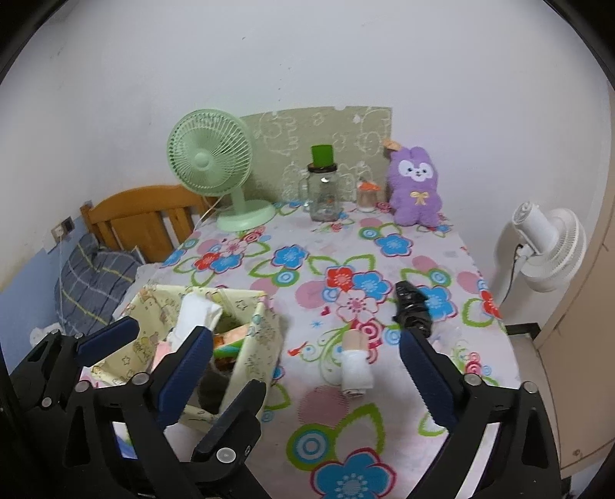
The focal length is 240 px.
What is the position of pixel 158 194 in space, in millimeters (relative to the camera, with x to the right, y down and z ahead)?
(-553, -260, 742)

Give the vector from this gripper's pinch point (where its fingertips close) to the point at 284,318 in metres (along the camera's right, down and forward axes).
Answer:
(-0.033, 0.048, 0.224)

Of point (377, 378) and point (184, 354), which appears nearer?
point (184, 354)

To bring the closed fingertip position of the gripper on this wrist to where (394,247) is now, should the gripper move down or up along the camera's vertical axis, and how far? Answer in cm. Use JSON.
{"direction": "up", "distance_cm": 6.8}

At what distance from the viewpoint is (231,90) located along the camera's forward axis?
0.532 metres

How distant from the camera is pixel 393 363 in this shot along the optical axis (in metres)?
0.270

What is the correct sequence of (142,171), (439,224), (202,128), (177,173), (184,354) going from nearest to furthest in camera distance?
(184,354) < (202,128) < (177,173) < (439,224) < (142,171)

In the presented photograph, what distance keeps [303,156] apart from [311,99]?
174 millimetres

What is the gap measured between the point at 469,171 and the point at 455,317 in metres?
0.505

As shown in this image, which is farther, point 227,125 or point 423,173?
point 423,173

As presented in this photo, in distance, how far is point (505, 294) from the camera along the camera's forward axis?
59.2 centimetres

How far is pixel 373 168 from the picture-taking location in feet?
2.033

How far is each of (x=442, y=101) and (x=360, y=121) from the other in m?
0.250

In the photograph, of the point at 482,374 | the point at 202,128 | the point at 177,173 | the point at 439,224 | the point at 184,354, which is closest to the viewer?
the point at 184,354

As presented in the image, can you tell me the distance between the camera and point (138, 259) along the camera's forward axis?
904mm

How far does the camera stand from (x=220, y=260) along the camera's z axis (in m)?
0.500

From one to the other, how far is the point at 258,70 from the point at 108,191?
35.13 inches

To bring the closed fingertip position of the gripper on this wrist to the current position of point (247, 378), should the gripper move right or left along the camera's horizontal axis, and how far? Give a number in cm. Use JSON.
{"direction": "left", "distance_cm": 5.3}

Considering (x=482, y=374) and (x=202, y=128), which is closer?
(x=482, y=374)

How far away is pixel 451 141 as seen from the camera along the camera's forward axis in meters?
0.513

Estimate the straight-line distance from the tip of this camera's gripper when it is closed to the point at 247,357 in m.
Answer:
0.100

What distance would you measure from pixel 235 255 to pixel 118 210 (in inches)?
31.67

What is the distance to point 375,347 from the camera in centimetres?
29.4

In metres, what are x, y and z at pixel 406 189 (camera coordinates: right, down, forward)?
(0.243, -0.179, 0.518)

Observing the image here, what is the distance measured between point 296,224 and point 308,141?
0.248 metres

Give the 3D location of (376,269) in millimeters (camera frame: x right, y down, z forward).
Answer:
(131, 12, 424)

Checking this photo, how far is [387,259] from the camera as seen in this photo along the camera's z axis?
0.444 m
